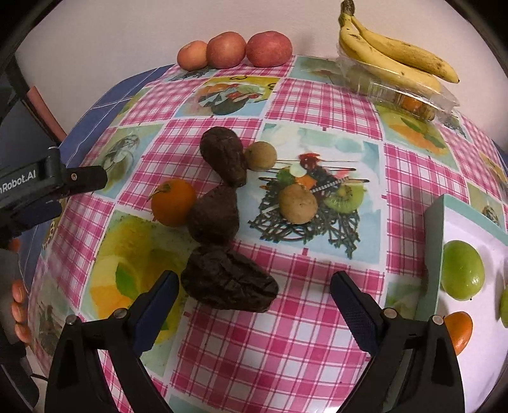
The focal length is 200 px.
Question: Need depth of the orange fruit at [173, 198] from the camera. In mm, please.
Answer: approx. 125 millimeters

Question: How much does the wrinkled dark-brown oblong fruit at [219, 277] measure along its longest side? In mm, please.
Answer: approx. 52 millimeters

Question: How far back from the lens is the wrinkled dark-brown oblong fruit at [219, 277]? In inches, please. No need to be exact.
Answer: approx. 4 inches

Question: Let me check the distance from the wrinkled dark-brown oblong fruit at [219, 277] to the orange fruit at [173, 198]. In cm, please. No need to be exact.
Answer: approx. 6 centimeters

